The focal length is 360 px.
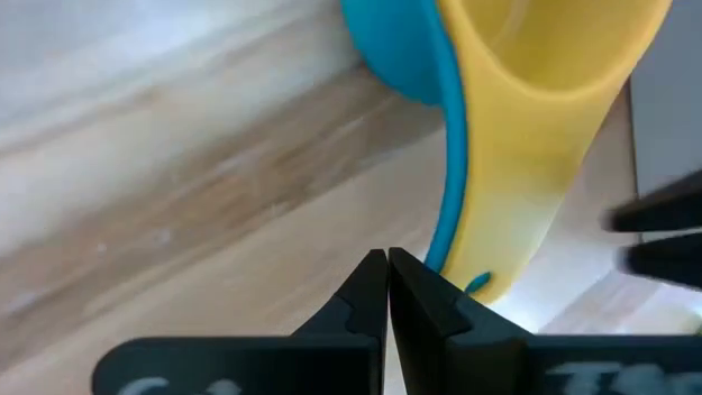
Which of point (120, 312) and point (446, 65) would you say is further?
point (120, 312)

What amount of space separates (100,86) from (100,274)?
0.171 feet

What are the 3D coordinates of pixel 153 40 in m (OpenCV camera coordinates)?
(-0.053, -0.042, 0.097)

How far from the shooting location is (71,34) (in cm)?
8.9

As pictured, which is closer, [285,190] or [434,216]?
[285,190]

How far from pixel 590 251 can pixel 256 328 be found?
184 millimetres

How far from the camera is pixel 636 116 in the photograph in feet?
0.608

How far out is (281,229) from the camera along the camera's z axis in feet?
0.405

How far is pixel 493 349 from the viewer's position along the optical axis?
0.140ft

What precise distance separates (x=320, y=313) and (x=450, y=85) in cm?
5.7

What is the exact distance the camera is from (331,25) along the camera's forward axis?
0.378 ft

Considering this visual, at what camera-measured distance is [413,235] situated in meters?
0.147

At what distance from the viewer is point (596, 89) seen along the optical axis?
0.094 meters

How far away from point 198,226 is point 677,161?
0.219m

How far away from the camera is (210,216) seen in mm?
113

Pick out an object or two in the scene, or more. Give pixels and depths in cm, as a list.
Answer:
- yellow cup [528,129]: 9.1 cm

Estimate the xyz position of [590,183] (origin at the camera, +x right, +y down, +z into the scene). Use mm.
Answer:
(125, -7, 188)
